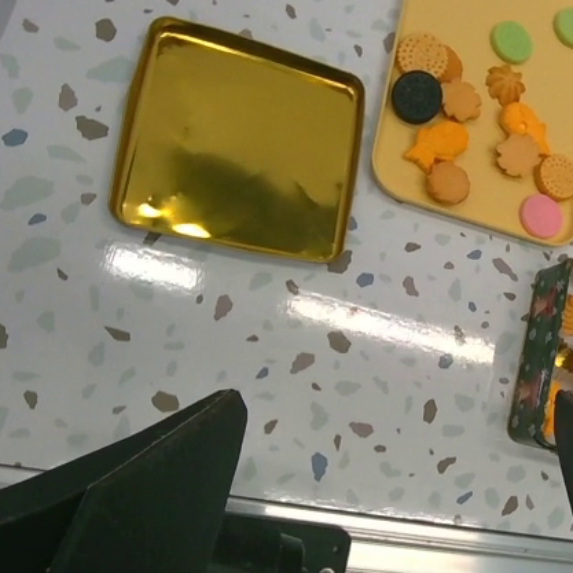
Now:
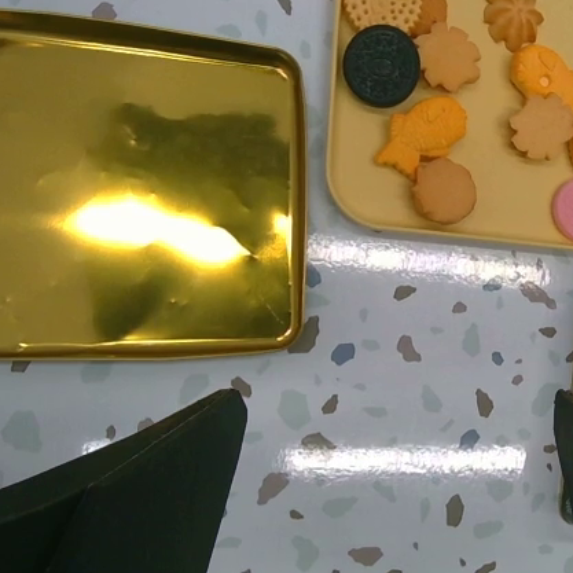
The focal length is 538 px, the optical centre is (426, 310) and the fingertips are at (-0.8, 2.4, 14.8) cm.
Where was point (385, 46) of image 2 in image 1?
[421, 83]
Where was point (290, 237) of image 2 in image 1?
[341, 194]
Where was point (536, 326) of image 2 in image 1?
[502, 290]
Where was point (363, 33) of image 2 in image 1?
[407, 74]
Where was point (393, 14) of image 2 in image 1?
[428, 67]
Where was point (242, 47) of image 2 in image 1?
[329, 69]
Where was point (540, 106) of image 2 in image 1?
[518, 140]
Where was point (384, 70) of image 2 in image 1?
[418, 98]
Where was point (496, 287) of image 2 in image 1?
[476, 257]
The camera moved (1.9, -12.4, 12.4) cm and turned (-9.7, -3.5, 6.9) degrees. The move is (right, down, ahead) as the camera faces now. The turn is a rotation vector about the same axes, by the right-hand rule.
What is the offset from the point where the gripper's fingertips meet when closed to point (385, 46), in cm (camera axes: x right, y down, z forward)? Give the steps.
Same point in image 1: (421, 83)
Lens distortion: small
With the camera's turn undone = (421, 83) rotated by (9.7, 3.5, -6.9) degrees = (419, -33)
Parallax in y = -33 - 46 = -79 px
Pixels from centre = -33 - 310 = -343 px
Depth = (focal length · move down - pixels from centre · move ahead) / parallax = (538 · (-12.4) - (-343) · 12.4) / (-79) = (-6671.2 - (-4253.2)) / (-79) = -2418 / (-79) = 30.6 cm
Right of the camera ≈ -2.4 cm
Down from the camera ≈ -15.2 cm
From the fingertips = (right, down, depth) - fingertips = (-2.4, -15.2, 30.6) - (-0.8, 2.4, 14.8) = (-1.6, -17.6, 15.8) cm
Would the fingertips close on that exact spot? no
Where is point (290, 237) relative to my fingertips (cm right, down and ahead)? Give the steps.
Same point in image 1: (341, 194)
Lens distortion: small
With the camera's turn undone = (341, 194) rotated by (9.7, 3.5, -6.9) degrees = (351, 106)
Parallax in y = 106 - 237 = -131 px
Pixels from centre = 106 - 310 = -204 px
Depth = (focal length · move down - pixels from centre · move ahead) / parallax = (538 · (-12.4) - (-204) · 12.4) / (-131) = (-6671.2 - (-2529.6)) / (-131) = -4141.6 / (-131) = 31.6 cm
Right of the camera = (x - centre x) · depth / focal length = (290 - 426) · 31.6 / 538 = -8.0 cm
Down from the camera = (y - centre y) · depth / focal length = (237 - 310) · 31.6 / 538 = -4.3 cm
From the fingertips = (right, down, depth) - fingertips = (-8.0, -4.3, 31.6) - (-0.8, 2.4, 14.8) = (-7.2, -6.7, 16.8) cm
Would the fingertips close on that exact spot? no
